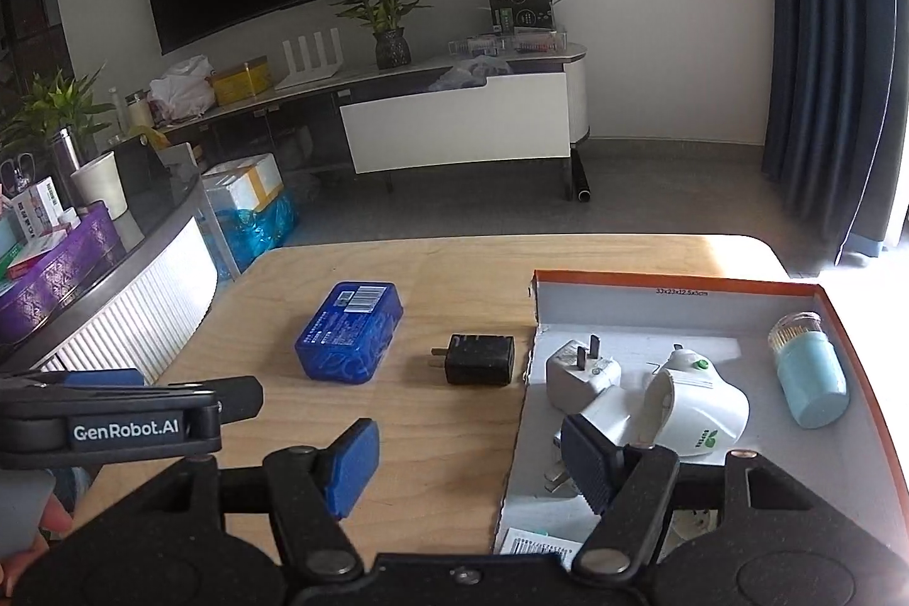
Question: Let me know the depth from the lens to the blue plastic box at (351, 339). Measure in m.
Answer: I'd say 0.320 m.

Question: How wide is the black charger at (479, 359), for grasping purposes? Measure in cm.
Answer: Just about 4.6 cm.

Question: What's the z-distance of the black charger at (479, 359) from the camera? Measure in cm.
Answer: It's roughly 30.5 cm from the lens.

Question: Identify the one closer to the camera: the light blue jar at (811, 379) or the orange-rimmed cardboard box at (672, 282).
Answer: It looks like the light blue jar is nearer.

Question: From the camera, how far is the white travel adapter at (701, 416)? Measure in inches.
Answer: 8.5 in from the camera.

